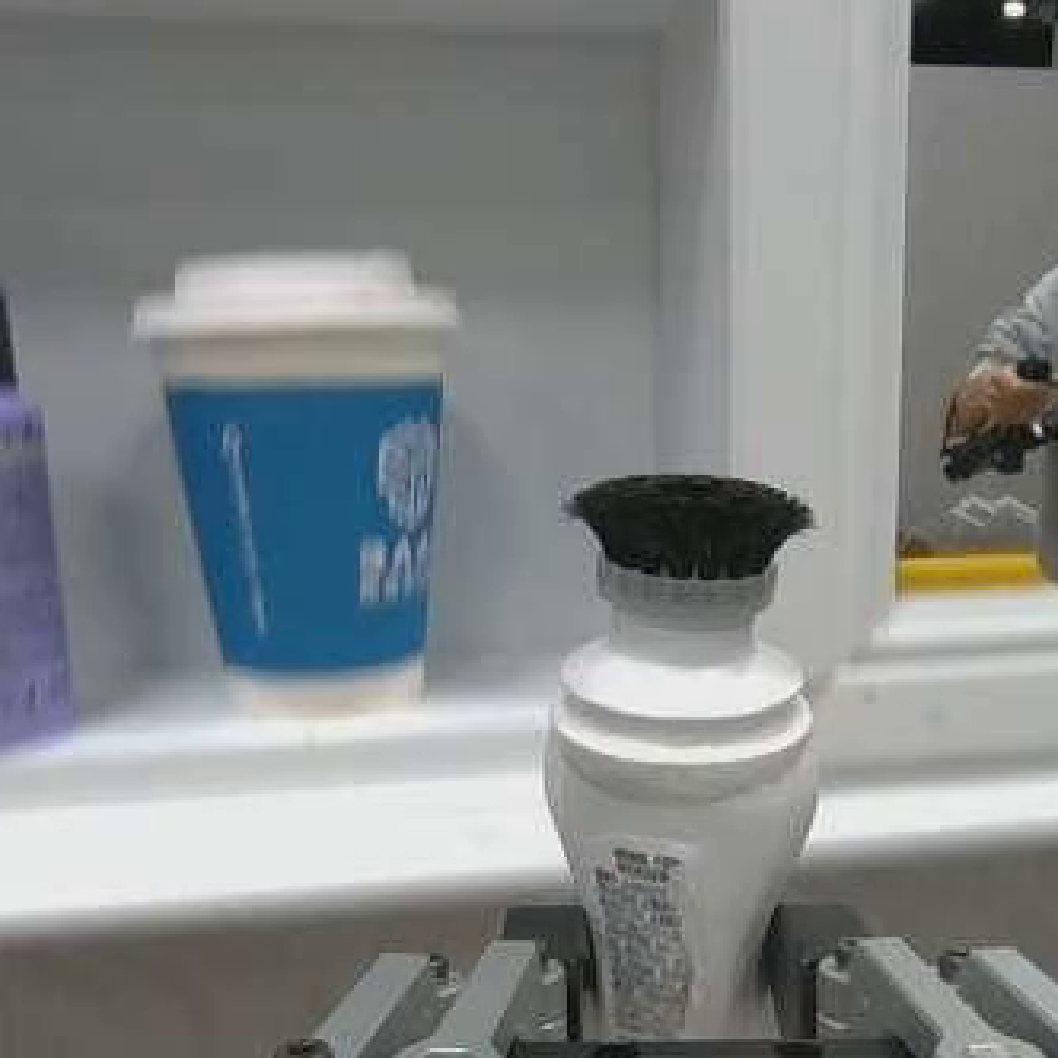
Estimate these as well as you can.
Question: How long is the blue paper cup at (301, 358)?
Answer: Roughly 123 millimetres.

